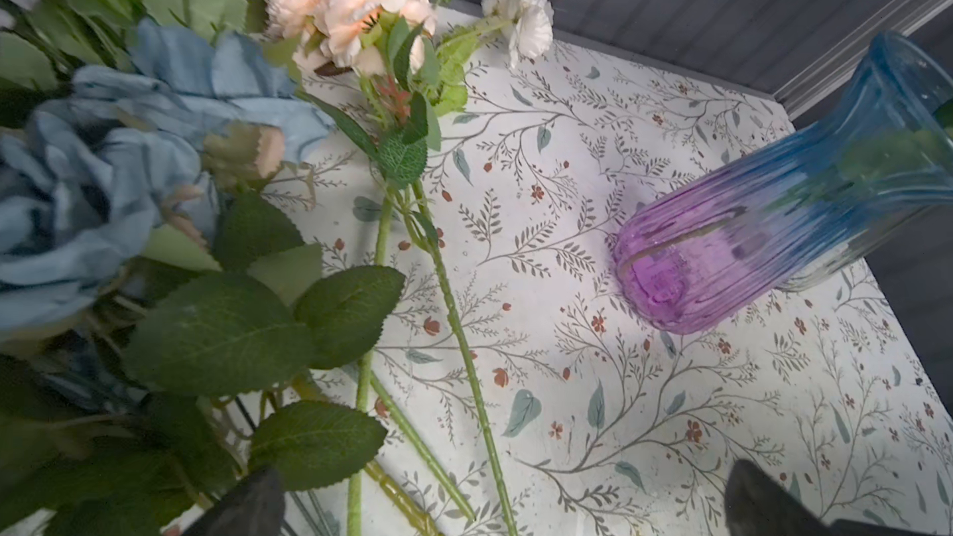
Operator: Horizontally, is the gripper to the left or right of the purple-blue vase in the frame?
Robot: left
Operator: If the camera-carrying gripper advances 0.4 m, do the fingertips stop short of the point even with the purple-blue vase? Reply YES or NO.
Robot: NO
